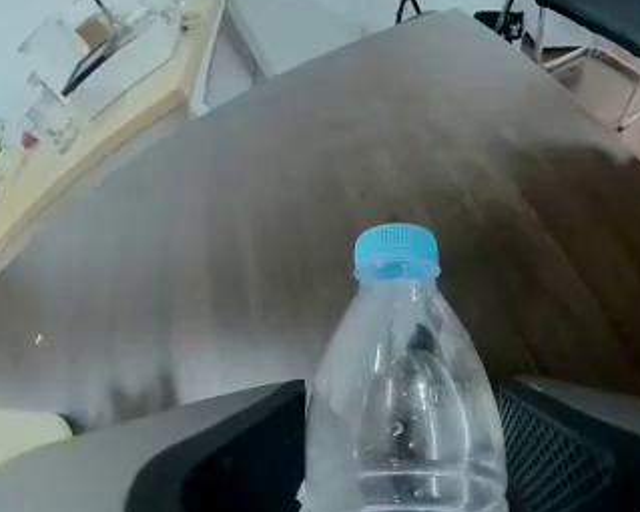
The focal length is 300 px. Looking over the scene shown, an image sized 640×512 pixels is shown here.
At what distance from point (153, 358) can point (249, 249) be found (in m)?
0.12

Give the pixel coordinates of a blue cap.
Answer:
(396, 249)

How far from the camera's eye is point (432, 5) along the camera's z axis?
936 millimetres

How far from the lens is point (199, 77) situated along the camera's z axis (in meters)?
0.49

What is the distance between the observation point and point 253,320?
0.21m

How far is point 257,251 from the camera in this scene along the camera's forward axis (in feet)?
0.78

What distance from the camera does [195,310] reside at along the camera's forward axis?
0.24 meters

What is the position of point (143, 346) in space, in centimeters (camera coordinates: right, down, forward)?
(-15.0, 7.5, 25.0)

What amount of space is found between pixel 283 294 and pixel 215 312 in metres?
0.06

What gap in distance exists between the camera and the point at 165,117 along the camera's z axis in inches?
17.03

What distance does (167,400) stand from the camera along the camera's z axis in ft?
0.72

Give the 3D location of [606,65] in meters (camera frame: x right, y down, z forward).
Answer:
(1.279, -0.901, 0.832)

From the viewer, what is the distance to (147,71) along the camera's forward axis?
0.49 metres

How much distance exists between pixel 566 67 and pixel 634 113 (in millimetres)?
387

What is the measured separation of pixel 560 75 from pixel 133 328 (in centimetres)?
160.9
